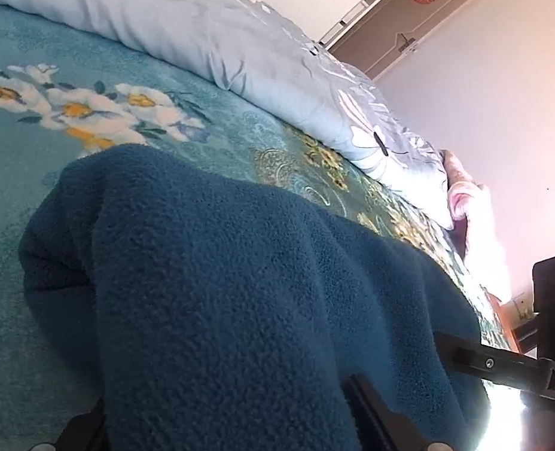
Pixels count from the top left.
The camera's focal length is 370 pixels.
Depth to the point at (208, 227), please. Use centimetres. That's 9.3 cm.
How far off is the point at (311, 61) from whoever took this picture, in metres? I'd estimate 0.697 m.
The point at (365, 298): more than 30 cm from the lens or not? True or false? false
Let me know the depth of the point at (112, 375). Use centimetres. Its depth is about 6.6 cm.
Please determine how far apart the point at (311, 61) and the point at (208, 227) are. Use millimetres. Around 697 mm.
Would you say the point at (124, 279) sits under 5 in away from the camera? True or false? true
